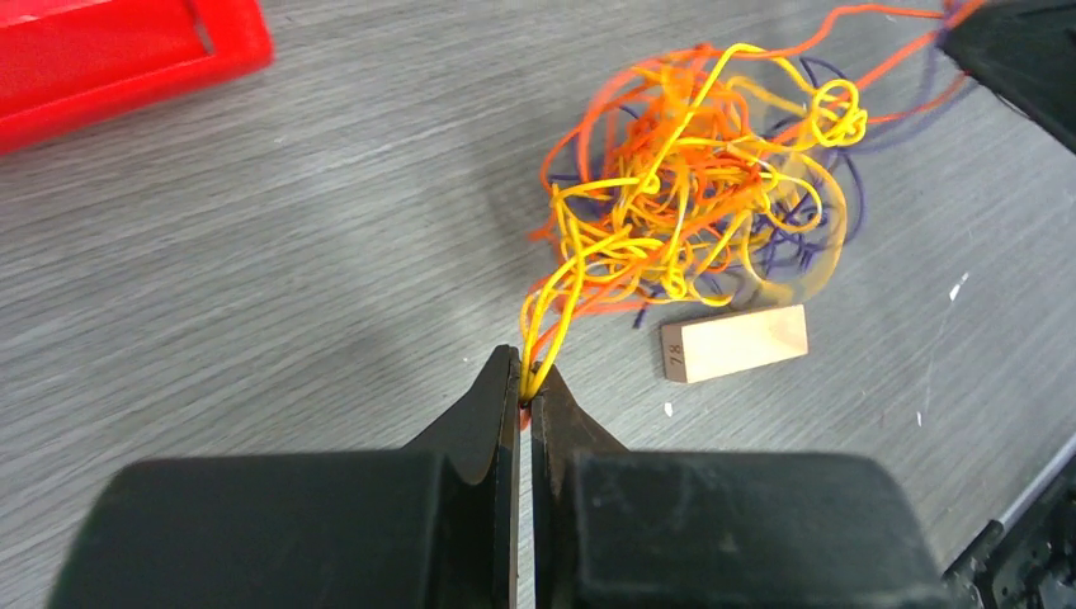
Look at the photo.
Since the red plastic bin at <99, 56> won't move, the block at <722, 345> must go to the left in the image to meet it.
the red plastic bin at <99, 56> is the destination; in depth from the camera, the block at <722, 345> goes closer
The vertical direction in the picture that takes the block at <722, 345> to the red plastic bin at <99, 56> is up.
